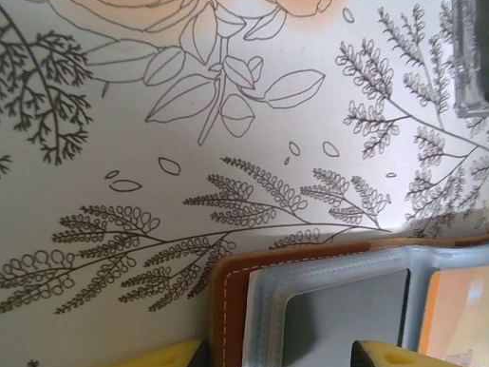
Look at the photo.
Query: If a tool sweeps the grey card at [344, 317] leftward in the camera image, does the grey card at [344, 317] get closer to the orange card at [468, 312]?
Result: no
Query: If a flashlight at the orange card at [468, 312] were aimed straight at the grey card at [344, 317], which way across the photo would its beam point, right or left?
Result: left
